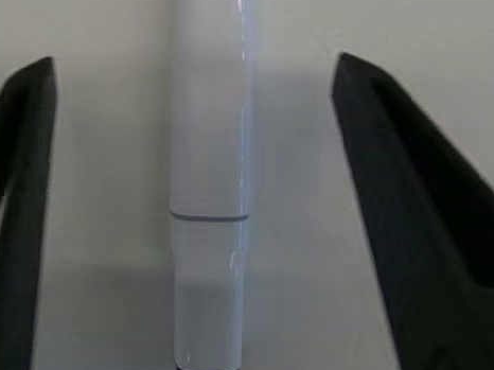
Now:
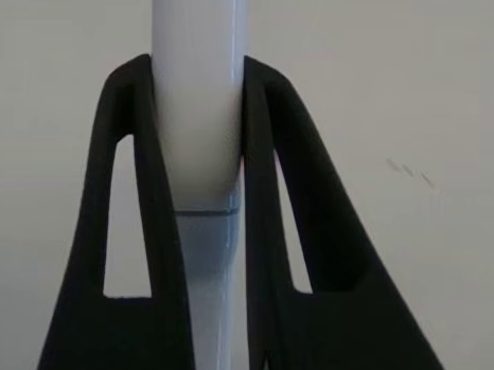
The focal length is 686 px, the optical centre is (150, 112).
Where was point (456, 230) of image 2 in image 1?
out of view
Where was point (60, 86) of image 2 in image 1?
out of view
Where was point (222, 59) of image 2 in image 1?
moved
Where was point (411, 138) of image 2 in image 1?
out of view
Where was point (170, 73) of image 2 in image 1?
moved
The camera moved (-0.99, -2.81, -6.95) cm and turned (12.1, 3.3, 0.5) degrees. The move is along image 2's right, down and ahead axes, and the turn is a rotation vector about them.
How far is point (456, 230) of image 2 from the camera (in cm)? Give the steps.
Same point in image 1: out of view, so can't triangulate
Depth ≈ 22.1 cm
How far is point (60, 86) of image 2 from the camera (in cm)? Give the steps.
Same point in image 1: out of view, so can't triangulate
Depth ≈ 22.5 cm
